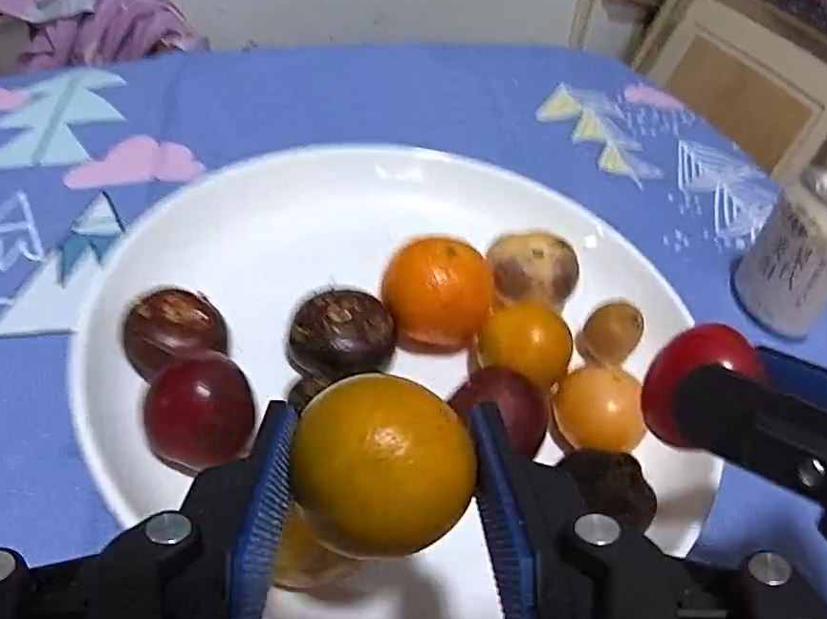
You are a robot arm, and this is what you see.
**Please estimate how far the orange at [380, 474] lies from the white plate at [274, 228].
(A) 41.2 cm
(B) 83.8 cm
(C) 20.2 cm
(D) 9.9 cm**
C

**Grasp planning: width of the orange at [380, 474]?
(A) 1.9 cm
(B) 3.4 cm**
B

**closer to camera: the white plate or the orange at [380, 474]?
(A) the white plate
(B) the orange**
B

